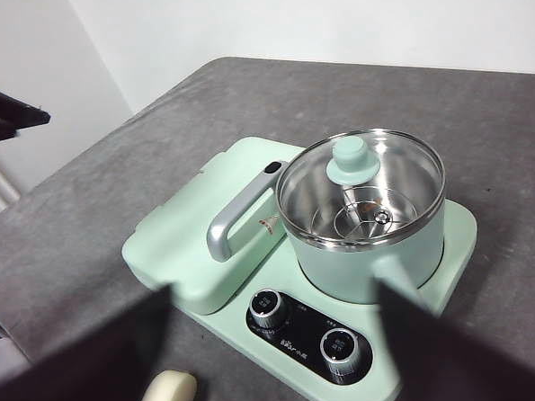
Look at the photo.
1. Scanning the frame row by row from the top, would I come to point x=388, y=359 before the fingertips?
no
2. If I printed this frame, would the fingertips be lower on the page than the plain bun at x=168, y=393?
no
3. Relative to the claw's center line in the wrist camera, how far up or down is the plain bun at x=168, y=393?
down 0.249 metres
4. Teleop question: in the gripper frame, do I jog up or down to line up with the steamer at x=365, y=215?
down
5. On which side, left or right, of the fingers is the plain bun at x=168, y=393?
left
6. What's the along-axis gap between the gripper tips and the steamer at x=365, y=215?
0.255 metres
